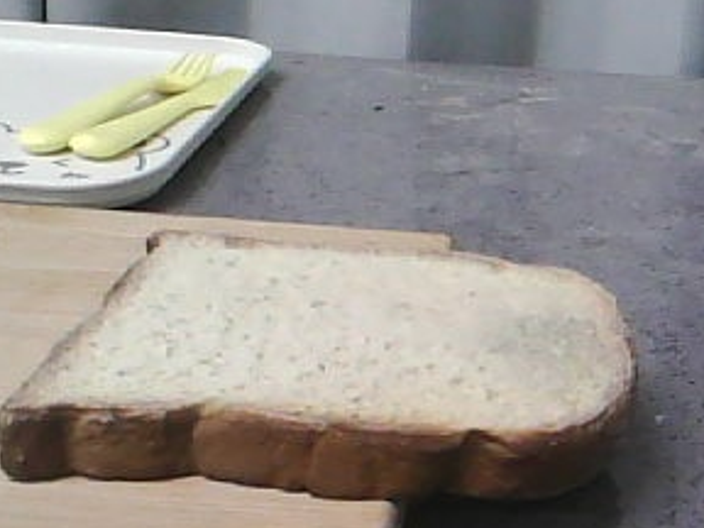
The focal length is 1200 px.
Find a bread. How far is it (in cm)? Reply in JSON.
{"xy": [336, 365], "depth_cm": 28.5}
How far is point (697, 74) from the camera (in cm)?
74.2
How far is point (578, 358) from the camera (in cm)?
29.9
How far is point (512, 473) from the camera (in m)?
0.26
